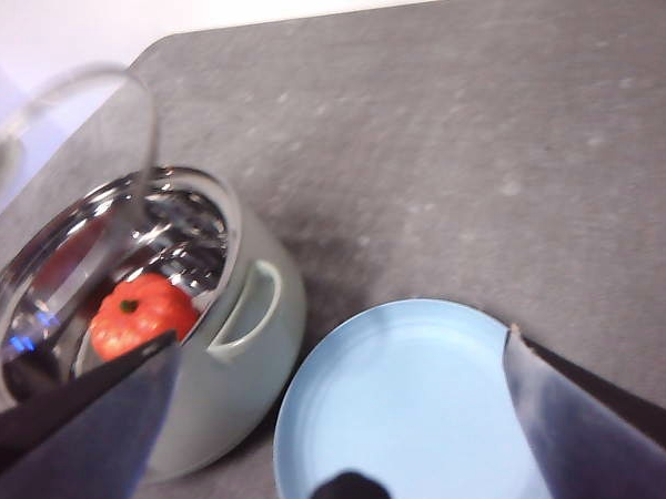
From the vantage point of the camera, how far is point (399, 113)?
1.921ft

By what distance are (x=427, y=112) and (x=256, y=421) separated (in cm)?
37.8

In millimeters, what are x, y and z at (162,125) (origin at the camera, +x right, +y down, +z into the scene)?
(-264, -192, 783)

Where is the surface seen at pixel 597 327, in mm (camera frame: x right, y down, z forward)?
(190, 56, 358)

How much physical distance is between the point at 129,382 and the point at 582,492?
3.52 inches

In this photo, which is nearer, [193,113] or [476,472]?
[476,472]

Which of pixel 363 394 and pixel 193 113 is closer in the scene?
pixel 363 394

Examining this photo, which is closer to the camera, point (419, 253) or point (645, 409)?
point (645, 409)

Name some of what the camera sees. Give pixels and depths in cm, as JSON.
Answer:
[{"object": "orange-red pumpkin", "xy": [143, 313], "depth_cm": 38.7}, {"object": "plate", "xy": [406, 404], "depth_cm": 37.7}]

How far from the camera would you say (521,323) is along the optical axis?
0.383m

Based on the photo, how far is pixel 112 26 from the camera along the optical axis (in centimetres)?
103.6

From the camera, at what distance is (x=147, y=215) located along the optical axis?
1.520ft

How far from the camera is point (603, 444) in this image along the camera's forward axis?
0.288 ft

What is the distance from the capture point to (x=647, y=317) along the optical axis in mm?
350

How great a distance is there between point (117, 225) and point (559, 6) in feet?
1.815

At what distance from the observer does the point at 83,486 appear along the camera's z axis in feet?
0.286

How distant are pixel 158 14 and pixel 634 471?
108.2cm

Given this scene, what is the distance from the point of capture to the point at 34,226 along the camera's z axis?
2.433 ft
